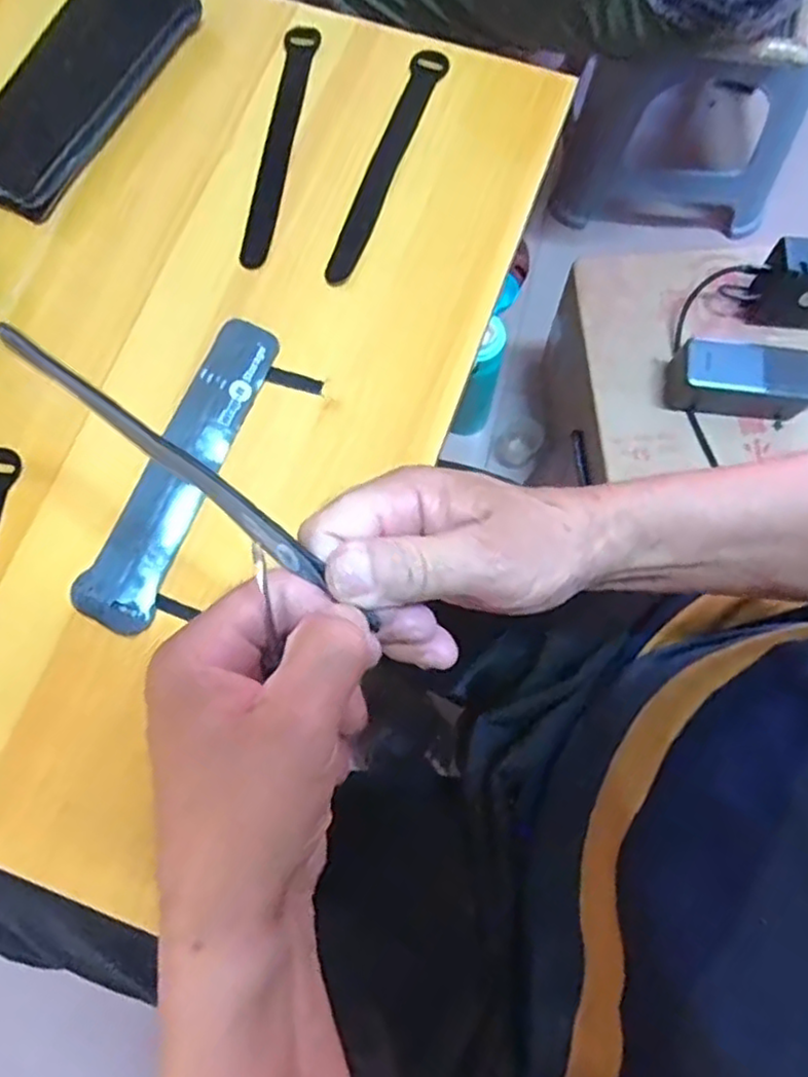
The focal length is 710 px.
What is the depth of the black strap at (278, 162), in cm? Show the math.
Endpoints: (306, 27), (247, 270)
Physical span ≈ 17.3 cm
Span in pixels = √((306 − 247)² + (270 − 27)²) = 250 px
Distance = focal length × physical span ÷ span in pixels = 710 × 17.3 ÷ 250 = 49.1 cm
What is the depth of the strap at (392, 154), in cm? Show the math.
Endpoints: (436, 52), (328, 284)
Physical span ≈ 17.5 cm
Span in pixels = √((436 − 328)² + (284 − 52)²) = 256 px
Distance = focal length × physical span ÷ span in pixels = 710 × 17.5 ÷ 256 = 48.5 cm
